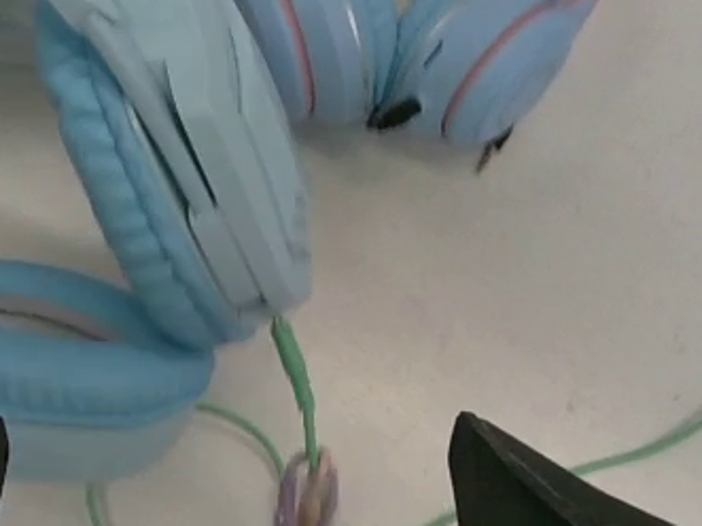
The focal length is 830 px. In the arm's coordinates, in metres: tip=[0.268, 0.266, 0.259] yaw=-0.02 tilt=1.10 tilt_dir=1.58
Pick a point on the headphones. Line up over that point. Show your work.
Headphones: at (457, 68)
Going straight down, the gripper lands at: (282, 492)
Error right in the image ≈ 0.074 m
Error up in the image ≈ 0.165 m
Image right, in the arm's axes = (cos(yaw), sin(yaw)) = (cos(-0.02), sin(-0.02)) = (1.000, -0.020)
Image up, in the arm's axes = (-sin(yaw), cos(yaw)) = (0.020, 1.000)
Move = error right × image right + error up × image up = 0.074 × (1.000, -0.020) + 0.165 × (0.020, 1.000) = (0.077, 0.164) m
Target = tip + move = (0.268, 0.266) + (0.077, 0.164) = (0.345, 0.430) m
Distance to move = √(0.077² + 0.164²) = 0.181 m
Lined up before the move (within 0.02 m)? 0.181 ≥ 0.02, so no
